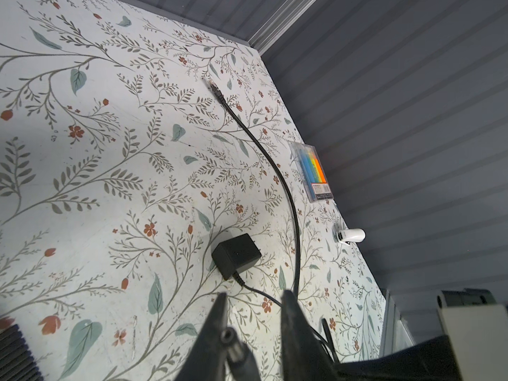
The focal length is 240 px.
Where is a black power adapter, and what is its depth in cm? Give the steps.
Location: (236, 254)
Edge pixels: (216, 265), (255, 244)
Apparent size = sqrt((255 - 216)^2 + (265 - 244)^2) = 44 px
Actual size ≈ 5.4 cm
Distance from the camera = focal length * actual size / apparent size = 240 * 5.4 / 44 = 29.5 cm
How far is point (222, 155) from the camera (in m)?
0.378
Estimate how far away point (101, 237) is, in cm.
21.2
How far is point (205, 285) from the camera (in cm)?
26.6
